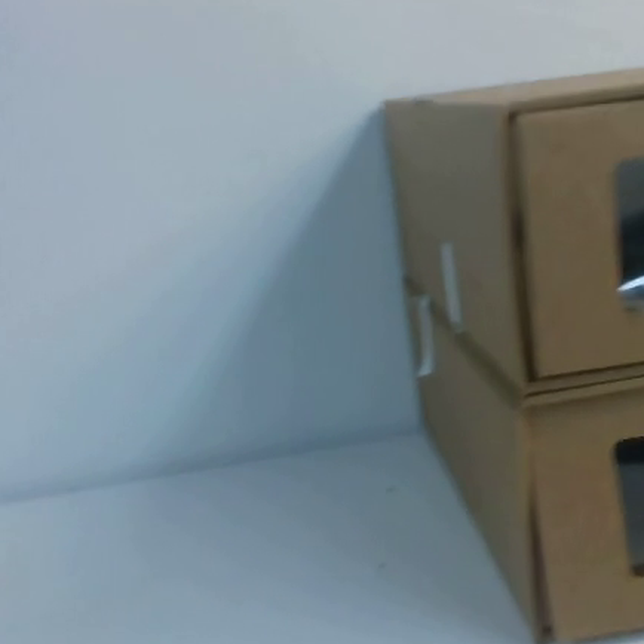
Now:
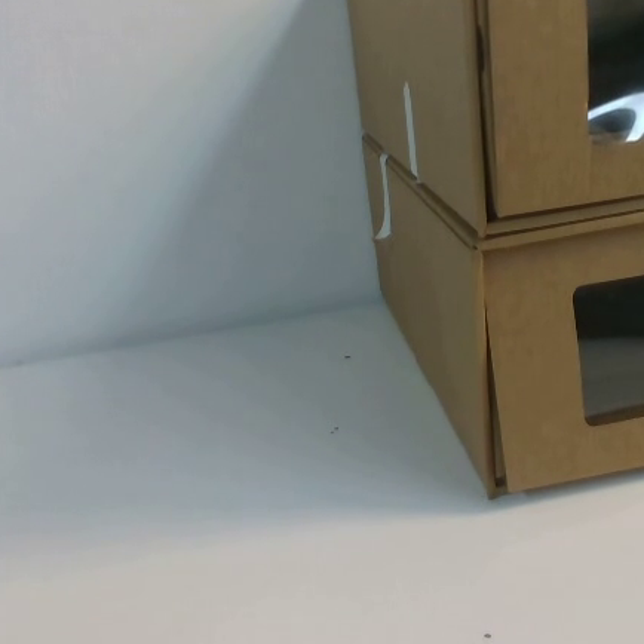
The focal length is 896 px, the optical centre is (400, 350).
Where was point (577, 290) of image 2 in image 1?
[618, 443]
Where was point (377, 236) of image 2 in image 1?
[419, 373]
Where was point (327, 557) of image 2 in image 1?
out of view
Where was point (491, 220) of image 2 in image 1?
[532, 380]
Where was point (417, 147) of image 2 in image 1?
[460, 301]
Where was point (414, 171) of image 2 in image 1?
[456, 320]
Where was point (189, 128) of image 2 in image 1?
[243, 272]
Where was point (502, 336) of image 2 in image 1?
[545, 489]
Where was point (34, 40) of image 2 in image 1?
[104, 197]
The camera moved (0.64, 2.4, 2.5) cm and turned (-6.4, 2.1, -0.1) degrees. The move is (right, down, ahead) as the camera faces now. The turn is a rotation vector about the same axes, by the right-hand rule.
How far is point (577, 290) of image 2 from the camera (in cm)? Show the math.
Match in image 1: (618, 443)
Lens distortion: small
Without the rotation = (618, 443) rotated by (6.4, -2.1, 0.1) degrees = (582, 343)
Disparity in y = 343 − 290 = 53 px
Pixels from centre = 343 − 350 = -7 px
Depth = (focal length × move down − pixels from centre × move ahead) ÷ disparity = (896 × 2.4 − (-7) × 2.5) ÷ 53 = (2150.4 − (-17.5)) ÷ 53 = 2167.9 ÷ 53 = 40.9 cm
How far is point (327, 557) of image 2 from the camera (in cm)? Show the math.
Match in image 1: out of view, so can't triangulate
Depth by eye ≈ 40.9 cm
